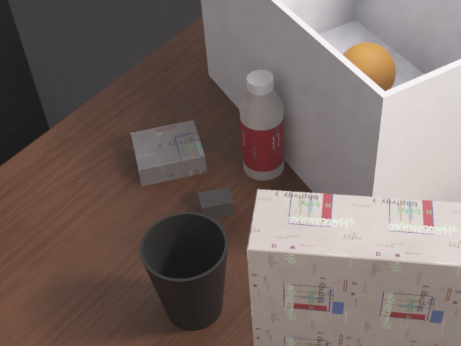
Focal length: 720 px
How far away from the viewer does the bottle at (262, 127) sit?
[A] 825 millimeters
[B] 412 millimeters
[A]
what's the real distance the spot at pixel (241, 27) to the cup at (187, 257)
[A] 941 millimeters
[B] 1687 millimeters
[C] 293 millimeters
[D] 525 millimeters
[C]
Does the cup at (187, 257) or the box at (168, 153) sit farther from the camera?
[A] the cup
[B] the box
[B]
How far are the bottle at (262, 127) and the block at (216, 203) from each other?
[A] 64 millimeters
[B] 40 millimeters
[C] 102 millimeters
[C]
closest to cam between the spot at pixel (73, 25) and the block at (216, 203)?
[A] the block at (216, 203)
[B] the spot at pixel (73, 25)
[A]
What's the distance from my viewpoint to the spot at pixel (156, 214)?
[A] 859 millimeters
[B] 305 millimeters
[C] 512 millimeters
[A]
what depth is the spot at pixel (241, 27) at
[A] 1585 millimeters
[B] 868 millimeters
[B]
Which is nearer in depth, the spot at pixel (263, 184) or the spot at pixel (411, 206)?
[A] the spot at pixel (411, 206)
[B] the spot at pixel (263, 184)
[A]
